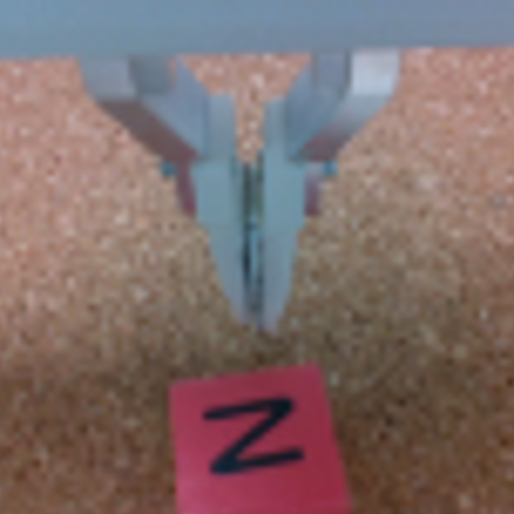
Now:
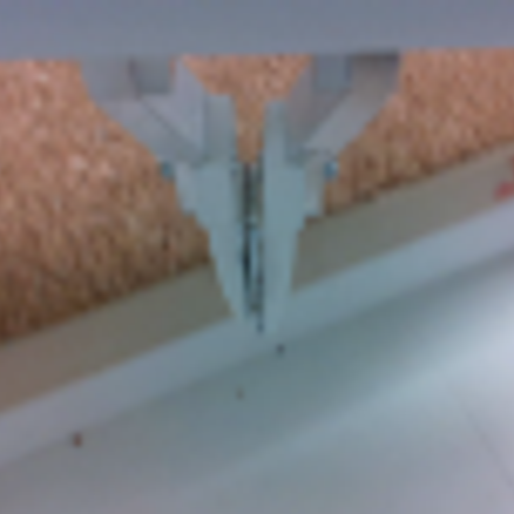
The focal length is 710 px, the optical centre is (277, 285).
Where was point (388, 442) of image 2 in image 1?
out of view
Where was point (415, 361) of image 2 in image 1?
out of view
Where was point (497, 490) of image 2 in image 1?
out of view
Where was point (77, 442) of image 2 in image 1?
out of view
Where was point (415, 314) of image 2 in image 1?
out of view
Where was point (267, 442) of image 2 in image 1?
out of view
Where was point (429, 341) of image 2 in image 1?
out of view
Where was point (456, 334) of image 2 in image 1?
out of view
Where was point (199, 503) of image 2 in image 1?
out of view
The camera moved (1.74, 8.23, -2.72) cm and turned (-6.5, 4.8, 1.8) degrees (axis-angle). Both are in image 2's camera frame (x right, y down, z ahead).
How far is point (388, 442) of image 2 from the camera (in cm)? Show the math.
Match in image 1: out of view, so can't triangulate
Estimated depth ~ 28.0 cm
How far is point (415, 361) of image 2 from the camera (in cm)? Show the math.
Match in image 1: out of view, so can't triangulate
Estimated depth ~ 29.7 cm
